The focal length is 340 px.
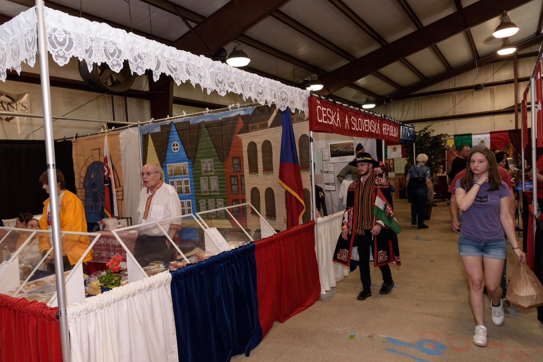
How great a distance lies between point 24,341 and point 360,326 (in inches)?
97.6

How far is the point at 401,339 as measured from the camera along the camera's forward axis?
277 centimetres

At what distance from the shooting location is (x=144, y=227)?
8.47ft

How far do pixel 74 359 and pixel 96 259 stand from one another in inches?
36.5

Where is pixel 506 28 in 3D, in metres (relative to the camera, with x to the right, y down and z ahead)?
(4.78, -3.10, 6.92)

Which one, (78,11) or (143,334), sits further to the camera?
(78,11)

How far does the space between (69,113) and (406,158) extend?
10.3 meters

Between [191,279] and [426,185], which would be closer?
[191,279]

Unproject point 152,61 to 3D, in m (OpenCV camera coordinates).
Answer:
(-0.72, -0.72, 2.05)

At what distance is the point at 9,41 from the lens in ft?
5.68

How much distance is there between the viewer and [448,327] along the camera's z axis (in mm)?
2928

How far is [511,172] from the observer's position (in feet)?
24.7

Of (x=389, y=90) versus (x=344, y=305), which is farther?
(x=389, y=90)

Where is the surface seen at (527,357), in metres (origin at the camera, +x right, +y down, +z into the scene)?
(1.83, 1.26, 2.42)

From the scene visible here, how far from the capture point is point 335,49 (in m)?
9.19

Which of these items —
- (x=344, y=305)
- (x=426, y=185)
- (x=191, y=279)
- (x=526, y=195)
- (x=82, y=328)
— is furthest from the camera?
(x=426, y=185)

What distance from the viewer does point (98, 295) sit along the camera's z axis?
191 centimetres

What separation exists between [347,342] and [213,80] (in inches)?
91.0

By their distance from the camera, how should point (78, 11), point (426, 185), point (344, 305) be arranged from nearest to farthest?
point (344, 305) < point (78, 11) < point (426, 185)

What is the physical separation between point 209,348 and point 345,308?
1.58 m

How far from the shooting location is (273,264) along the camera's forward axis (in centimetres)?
308

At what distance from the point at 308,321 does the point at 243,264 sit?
3.10ft

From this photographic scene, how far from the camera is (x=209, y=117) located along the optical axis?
507 centimetres
